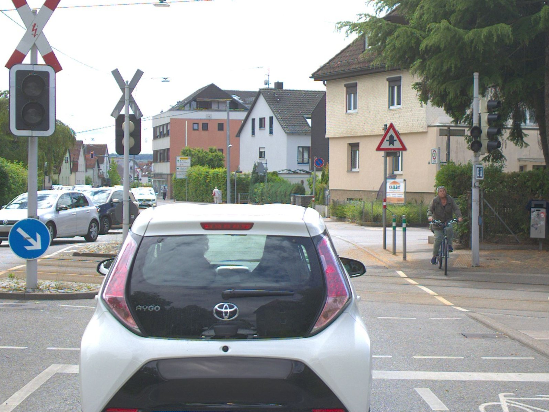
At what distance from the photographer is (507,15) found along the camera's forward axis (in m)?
25.4

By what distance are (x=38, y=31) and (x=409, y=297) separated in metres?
7.18

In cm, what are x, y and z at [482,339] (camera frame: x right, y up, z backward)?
(234, -149, -1326)

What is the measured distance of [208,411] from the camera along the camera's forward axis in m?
6.08

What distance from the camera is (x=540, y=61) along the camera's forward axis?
27999 millimetres

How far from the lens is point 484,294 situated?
19.7m

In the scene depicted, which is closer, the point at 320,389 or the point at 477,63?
the point at 320,389

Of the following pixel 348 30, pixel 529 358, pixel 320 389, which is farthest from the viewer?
pixel 348 30

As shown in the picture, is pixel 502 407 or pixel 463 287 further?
pixel 463 287

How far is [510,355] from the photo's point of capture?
11.9 metres

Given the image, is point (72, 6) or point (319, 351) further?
point (72, 6)

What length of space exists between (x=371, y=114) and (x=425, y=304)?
37.5 metres

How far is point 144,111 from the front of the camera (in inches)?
1158

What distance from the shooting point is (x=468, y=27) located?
84.0ft

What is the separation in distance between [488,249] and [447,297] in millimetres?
5565

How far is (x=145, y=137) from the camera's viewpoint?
29.6m

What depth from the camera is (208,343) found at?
5961 millimetres

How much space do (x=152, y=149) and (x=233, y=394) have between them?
23.9 m

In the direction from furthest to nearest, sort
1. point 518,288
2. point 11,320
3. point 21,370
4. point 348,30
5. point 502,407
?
1. point 348,30
2. point 518,288
3. point 11,320
4. point 21,370
5. point 502,407

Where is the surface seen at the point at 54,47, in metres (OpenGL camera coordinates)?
(-3.14, 2.25, -16.76)

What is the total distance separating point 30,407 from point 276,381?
292 centimetres

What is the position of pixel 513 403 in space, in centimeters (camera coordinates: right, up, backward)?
(181, -149, -892)

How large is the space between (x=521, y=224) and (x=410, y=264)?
28.2 ft
